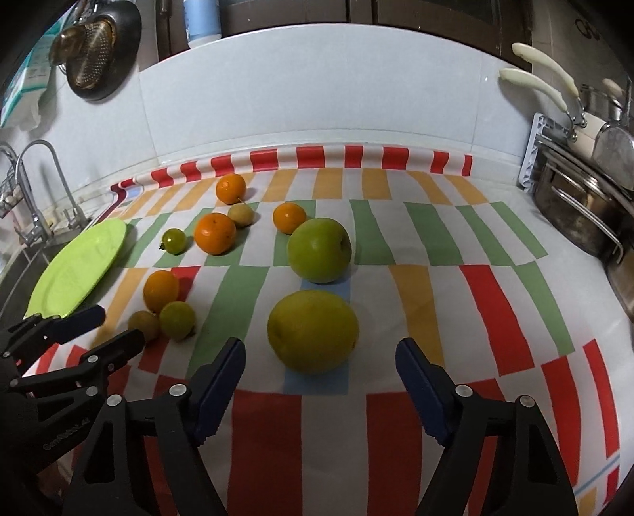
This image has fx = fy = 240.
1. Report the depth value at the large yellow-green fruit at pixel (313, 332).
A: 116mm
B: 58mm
A
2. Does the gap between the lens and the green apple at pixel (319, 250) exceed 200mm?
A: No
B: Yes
A
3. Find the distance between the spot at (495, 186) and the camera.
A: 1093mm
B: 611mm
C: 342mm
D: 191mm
C
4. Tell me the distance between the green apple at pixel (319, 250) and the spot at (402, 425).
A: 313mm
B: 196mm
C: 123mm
C
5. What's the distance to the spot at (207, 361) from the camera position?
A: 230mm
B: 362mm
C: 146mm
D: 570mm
C
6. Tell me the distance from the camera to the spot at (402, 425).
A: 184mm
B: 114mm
B
